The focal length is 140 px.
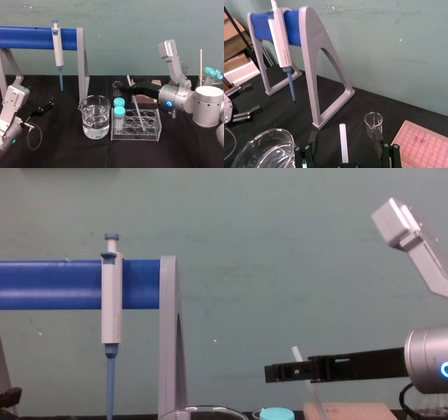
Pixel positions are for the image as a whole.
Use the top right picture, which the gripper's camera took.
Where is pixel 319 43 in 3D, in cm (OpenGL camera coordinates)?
(-3.7, 8.9, -28.3)

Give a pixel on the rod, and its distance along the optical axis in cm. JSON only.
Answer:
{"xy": [343, 149], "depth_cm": 16.0}

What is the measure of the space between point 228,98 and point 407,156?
40.8cm

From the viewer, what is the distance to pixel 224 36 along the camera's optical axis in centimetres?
131.8

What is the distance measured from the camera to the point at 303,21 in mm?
246

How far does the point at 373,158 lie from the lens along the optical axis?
284 millimetres

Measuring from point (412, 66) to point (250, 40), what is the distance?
5.430ft

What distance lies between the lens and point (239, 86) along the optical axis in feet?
1.151

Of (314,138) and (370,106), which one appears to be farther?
(370,106)

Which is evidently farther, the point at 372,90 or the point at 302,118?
the point at 372,90

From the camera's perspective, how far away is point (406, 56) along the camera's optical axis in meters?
0.560

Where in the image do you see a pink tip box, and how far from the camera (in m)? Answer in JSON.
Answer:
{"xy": [424, 143], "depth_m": 0.235}

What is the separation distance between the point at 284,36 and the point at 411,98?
2.091 ft

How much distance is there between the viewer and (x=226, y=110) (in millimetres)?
303

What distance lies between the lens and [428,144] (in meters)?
0.233

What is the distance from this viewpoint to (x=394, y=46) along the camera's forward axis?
57.1 cm

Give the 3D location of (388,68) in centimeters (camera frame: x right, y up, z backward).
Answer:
(24.2, 8.3, -65.4)

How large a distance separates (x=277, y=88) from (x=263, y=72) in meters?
0.084

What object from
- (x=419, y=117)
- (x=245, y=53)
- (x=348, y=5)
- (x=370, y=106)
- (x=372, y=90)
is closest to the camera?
(x=419, y=117)
